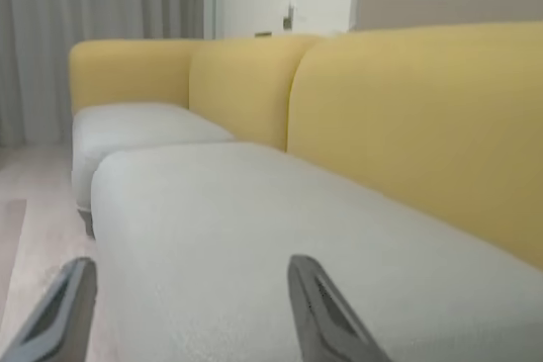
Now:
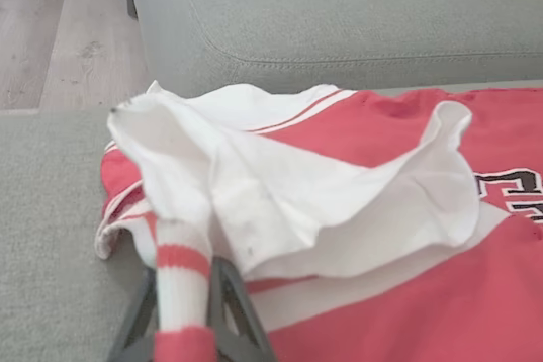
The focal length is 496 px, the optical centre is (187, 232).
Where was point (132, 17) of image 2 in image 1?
[90, 238]
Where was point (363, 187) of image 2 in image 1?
out of view
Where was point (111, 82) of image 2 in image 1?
hidden
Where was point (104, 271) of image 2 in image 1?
out of view
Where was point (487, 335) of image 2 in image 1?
out of view
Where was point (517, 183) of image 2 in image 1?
out of view
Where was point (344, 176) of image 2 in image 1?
out of view
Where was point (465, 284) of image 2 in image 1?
out of view
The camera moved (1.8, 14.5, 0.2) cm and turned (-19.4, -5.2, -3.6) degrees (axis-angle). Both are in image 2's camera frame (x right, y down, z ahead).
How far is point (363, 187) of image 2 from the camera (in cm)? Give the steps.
Match in image 1: out of view, so can't triangulate
Depth by eye: about 13.7 cm
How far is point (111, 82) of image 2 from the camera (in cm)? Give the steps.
Match in image 1: hidden, so can't triangulate
Depth by eye: about 123.9 cm
